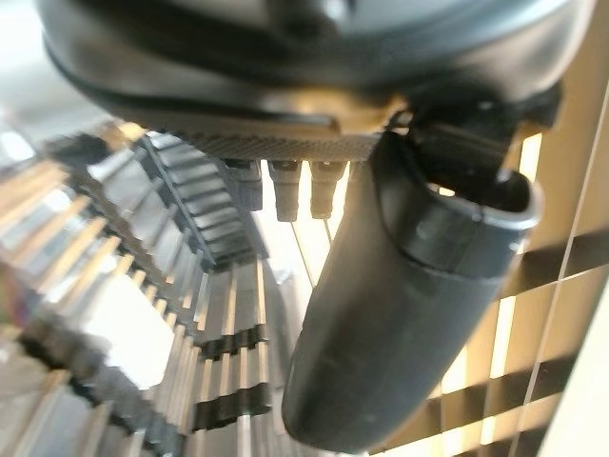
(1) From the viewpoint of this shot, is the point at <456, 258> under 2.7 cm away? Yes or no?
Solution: No
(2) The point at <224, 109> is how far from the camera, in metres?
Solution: 0.055
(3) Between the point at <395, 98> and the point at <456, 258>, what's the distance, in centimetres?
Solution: 3.0
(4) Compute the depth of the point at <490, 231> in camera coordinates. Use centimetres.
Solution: 4.9
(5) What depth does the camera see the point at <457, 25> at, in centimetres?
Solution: 4.2
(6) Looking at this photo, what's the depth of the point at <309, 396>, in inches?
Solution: 2.9
